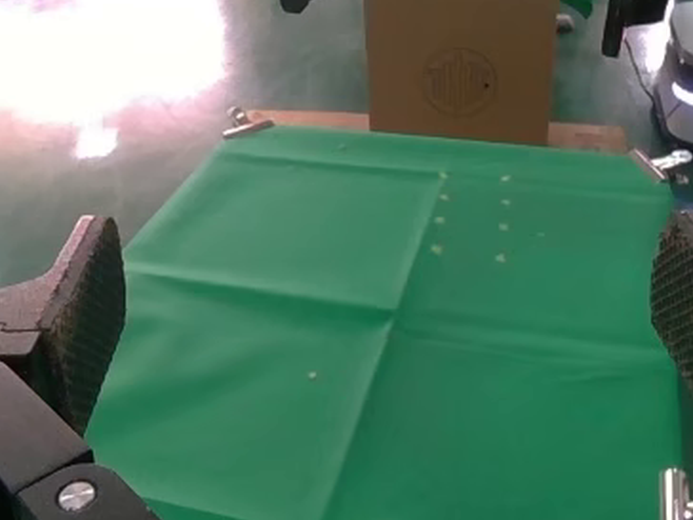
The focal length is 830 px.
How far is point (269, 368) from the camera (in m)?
0.771
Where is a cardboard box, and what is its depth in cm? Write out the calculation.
Pixel: (463, 6)
Endpoints: (365, 34), (553, 47)
Span in the image = √((553 − 365)² + (47 − 34)²) = 188 px
Real span ≈ 38.5 cm
Distance from the camera = focal length × real span ÷ span in the image = 830 × 38.5 ÷ 188 = 170.0 cm
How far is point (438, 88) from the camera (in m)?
1.762
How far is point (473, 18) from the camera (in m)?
1.670
